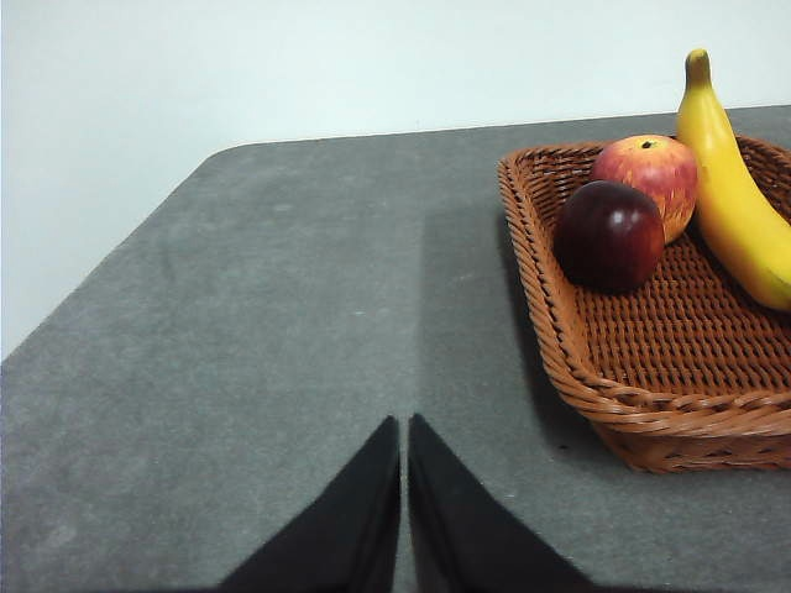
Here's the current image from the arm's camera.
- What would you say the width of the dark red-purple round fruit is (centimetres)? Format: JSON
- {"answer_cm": 6.3}
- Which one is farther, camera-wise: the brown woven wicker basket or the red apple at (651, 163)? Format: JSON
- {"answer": "red apple"}
